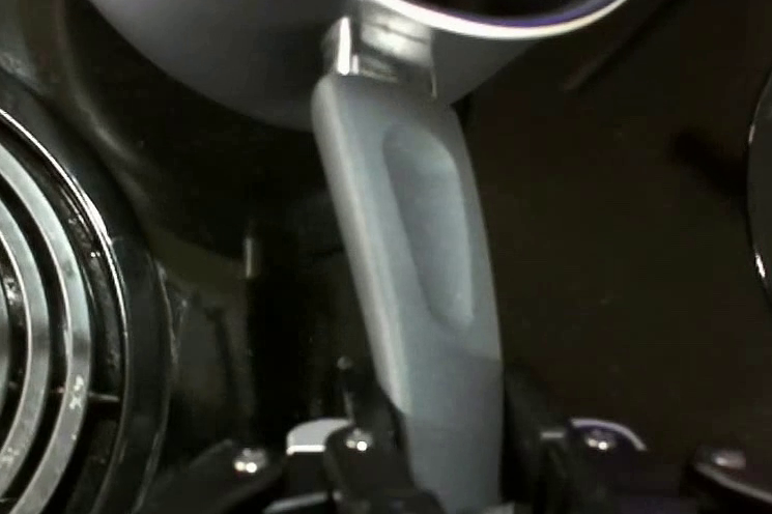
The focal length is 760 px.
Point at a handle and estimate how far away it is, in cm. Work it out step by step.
Location: (397, 165)
Edge pixels: (375, 78), (484, 506)
Size in the image = √((484 − 375)² + (506 − 78)²) = 442 px
Real size ≈ 9.2 cm
Distance from the camera = focal length × real size ÷ size in the image = 760 × 9.2 ÷ 442 = 15.8 cm
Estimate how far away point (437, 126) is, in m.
0.17
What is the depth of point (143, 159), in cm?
26.4
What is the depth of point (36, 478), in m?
0.23
